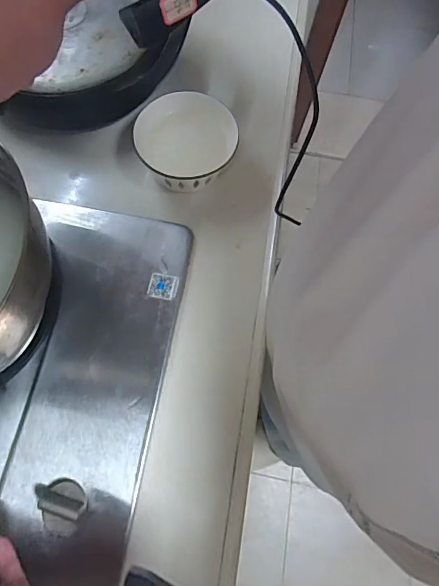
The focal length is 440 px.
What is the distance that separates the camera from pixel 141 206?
547 millimetres

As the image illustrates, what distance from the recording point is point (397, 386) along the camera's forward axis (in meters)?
0.277

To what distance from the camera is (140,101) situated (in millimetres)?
548

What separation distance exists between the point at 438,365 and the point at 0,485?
42.5 centimetres

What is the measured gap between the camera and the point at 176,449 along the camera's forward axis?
0.487 meters

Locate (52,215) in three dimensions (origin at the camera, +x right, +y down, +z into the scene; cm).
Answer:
(-20.6, -10.1, 51.7)

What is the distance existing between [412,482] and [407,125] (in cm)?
21.6

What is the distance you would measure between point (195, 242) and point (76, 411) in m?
0.229

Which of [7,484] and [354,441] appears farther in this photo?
[7,484]

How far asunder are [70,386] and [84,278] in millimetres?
117

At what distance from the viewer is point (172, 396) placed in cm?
50.1

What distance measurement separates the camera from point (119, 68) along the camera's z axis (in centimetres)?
48.2

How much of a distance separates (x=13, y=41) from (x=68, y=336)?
328 mm

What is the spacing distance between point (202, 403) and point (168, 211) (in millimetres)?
228

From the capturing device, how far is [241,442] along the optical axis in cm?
50.1

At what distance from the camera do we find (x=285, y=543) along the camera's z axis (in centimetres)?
117.3

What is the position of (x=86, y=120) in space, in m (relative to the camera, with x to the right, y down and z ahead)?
(-0.178, -0.233, 0.542)

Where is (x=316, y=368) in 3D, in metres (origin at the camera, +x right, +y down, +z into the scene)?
(0.072, 0.051, 0.363)

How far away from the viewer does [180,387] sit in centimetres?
50.6
